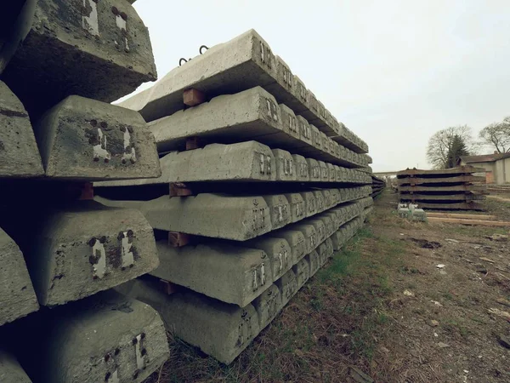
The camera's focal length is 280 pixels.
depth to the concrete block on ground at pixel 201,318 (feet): 4
